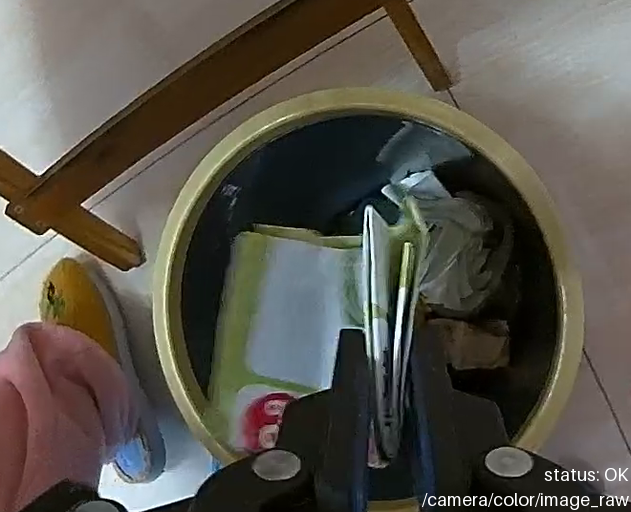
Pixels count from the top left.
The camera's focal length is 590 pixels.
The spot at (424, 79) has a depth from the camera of 68.5 cm.
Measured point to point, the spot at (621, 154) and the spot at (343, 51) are 37.0 cm apart.
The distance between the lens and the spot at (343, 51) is 71.3 cm.
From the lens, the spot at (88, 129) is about 85.6 cm away.
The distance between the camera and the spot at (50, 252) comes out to 88.4 cm.
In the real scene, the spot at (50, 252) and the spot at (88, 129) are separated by 20.6 cm, point to point.
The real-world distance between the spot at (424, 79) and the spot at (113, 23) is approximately 50.4 cm.
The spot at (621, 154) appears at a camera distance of 61.9 cm.
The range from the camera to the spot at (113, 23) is 83.7 cm.
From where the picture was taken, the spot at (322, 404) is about 10.4 cm away.
